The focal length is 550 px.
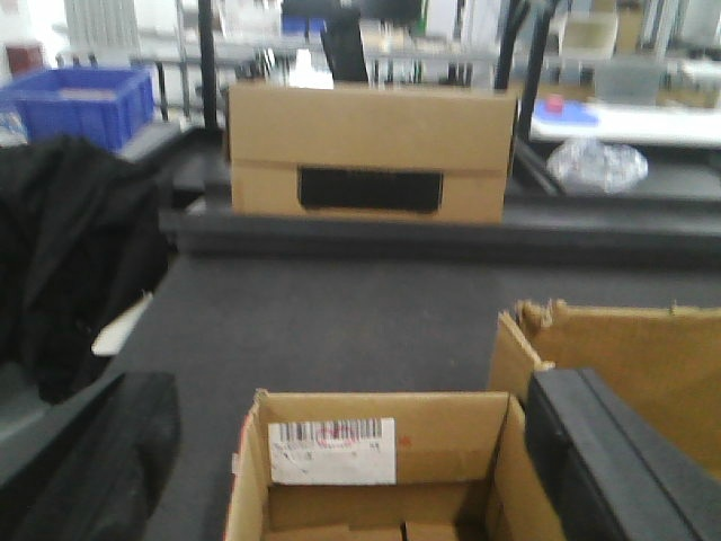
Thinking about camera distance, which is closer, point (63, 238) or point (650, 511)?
point (650, 511)

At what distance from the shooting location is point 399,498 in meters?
0.47

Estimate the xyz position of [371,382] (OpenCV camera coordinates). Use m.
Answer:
(0.028, 0.165, 0.668)

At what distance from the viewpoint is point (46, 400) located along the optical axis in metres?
1.12

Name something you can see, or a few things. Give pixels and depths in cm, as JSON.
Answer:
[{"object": "open-topped brown carton", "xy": [451, 434], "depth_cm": 44.3}, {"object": "blue bin", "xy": [78, 102], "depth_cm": 136.3}, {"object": "black strip", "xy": [371, 191], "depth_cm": 92.0}]

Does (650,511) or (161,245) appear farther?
(161,245)

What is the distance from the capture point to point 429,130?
0.87m

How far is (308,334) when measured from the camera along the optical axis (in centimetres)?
75.2

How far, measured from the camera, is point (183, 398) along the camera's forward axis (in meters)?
0.63

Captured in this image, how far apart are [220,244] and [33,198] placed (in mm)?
400

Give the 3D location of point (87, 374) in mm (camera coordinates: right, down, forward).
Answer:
(-497, 246, 1067)

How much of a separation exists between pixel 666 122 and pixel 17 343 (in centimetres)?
227.1

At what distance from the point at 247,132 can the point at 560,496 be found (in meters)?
0.83

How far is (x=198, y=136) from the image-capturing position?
1566 mm

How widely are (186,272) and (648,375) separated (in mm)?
689

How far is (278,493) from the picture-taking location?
45.4 cm

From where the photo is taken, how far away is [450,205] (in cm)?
93.8

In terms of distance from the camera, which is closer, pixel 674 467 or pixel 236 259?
pixel 674 467
